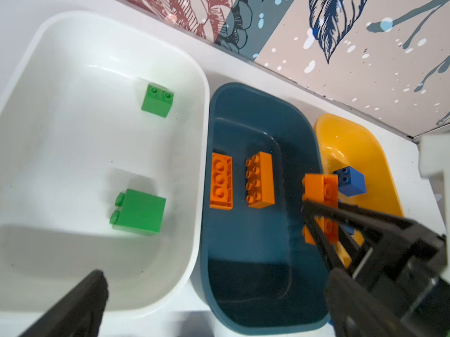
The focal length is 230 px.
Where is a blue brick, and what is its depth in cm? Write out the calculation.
Position in the image: (350, 177)
Endpoints: (346, 167), (355, 195)
Apparent span = √((355 − 346)² + (195 − 167)²) = 29 px
Real span ≈ 4.9 cm
Distance = focal length × real span / apparent span = 230 × 4.9 / 29 = 38.9 cm
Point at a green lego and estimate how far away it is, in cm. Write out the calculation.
Position in the image: (159, 99)
Endpoints: (145, 95), (171, 104)
Apparent span = √((171 − 145)² + (104 − 95)²) = 28 px
Real span ≈ 3.1 cm
Distance = focal length × real span / apparent span = 230 × 3.1 / 28 = 25.5 cm
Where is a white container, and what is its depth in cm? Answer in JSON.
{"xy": [71, 143], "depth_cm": 23.3}
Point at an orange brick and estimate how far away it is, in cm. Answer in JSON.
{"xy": [260, 187], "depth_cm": 28.5}
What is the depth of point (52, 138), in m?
0.227
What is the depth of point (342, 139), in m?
0.407
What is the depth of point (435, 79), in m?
0.485
